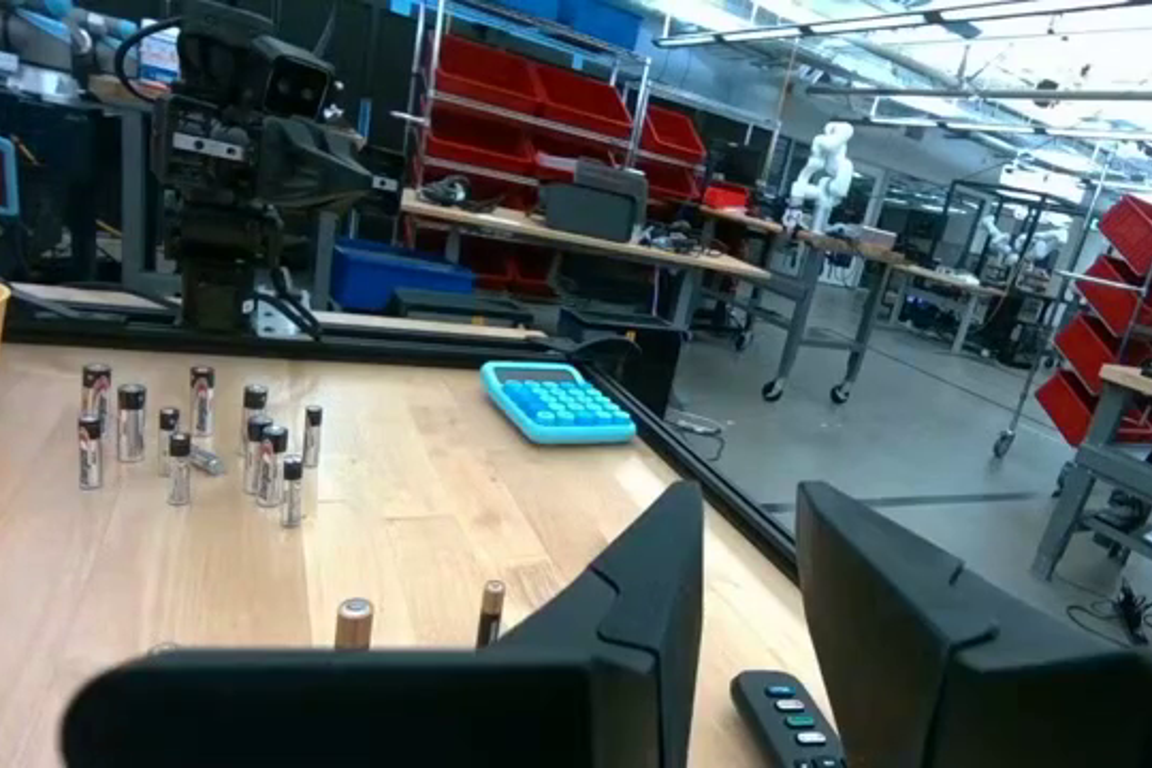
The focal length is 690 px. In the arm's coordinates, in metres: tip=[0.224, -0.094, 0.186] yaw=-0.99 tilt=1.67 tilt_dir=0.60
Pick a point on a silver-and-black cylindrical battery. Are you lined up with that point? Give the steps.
Silver-and-black cylindrical battery: at (90, 425)
Where the gripper would land if lowered straight down: below the picture
Gap right in the picture ≈ -0.321 m
Gap up in the picture ≈ 0.271 m
Picture right, in the arm's axes = (cos(yaw), sin(yaw)) = (cos(-0.99), sin(-0.99)) = (0.549, -0.836)
Picture up, in the arm's axes = (-sin(yaw), cos(yaw)) = (0.836, 0.549)
Move = gap right · picture right + gap up · picture up = -0.321 · (0.549, -0.836) + 0.271 · (0.836, 0.549) = (0.050, 0.417) m
Target = tip + move = (0.224, -0.094) + (0.050, 0.417) = (0.274, 0.323) m
Length of the move = √(0.050² + 0.417²) = 0.420 m
Lined up (within 0.02 m)? 0.420 ≥ 0.02, so no
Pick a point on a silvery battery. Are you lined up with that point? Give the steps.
Silvery battery: at (261, 423)
Where the gripper would land if lowered straight down: below the picture
Gap right in the picture ≈ -0.242 m
Gap up in the picture ≈ 0.301 m
Picture right, in the arm's axes = (cos(yaw), sin(yaw)) = (cos(-0.99), sin(-0.99)) = (0.549, -0.836)
Picture up, in the arm's axes = (-sin(yaw), cos(yaw)) = (0.836, 0.549)
Move = gap right · picture right + gap up · picture up = -0.242 · (0.549, -0.836) + 0.301 · (0.836, 0.549) = (0.119, 0.368) m
Target = tip + move = (0.224, -0.094) + (0.119, 0.368) = (0.343, 0.274) m
Length of the move = √(0.119² + 0.368²) = 0.387 m
Lined up (within 0.02 m)? 0.387 ≥ 0.02, so no
